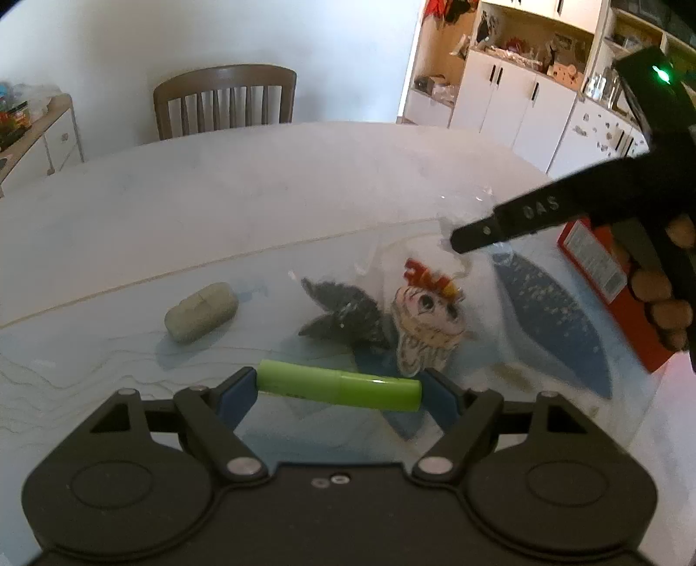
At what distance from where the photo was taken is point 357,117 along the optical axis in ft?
3.953

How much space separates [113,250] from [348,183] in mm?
256

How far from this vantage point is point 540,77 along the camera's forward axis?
1.480 metres

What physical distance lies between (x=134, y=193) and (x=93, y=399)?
0.247 m

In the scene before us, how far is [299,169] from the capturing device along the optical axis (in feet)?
1.186

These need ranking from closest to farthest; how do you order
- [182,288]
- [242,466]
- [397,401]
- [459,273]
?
[242,466], [397,401], [182,288], [459,273]

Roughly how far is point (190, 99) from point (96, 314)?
35.51 inches

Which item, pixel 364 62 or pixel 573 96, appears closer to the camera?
pixel 364 62

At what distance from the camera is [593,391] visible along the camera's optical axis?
0.661ft

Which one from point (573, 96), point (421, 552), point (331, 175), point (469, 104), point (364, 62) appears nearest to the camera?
point (421, 552)

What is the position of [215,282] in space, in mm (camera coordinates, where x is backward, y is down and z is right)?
(-230, -11, -94)

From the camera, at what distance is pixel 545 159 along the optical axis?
1.726 meters

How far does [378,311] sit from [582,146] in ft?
7.007

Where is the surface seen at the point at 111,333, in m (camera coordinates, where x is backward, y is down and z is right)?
(-0.186, 0.025, -0.162)

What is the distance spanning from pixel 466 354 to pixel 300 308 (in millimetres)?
121

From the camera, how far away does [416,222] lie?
1.038 ft

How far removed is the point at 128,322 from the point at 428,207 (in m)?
0.310

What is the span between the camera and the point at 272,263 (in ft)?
0.823

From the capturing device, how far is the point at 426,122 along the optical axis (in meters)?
2.605

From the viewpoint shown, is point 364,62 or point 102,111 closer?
point 102,111

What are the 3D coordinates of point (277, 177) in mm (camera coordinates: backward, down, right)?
(-341, -133, -72)

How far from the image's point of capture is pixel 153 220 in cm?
27.1

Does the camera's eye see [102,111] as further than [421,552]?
Yes
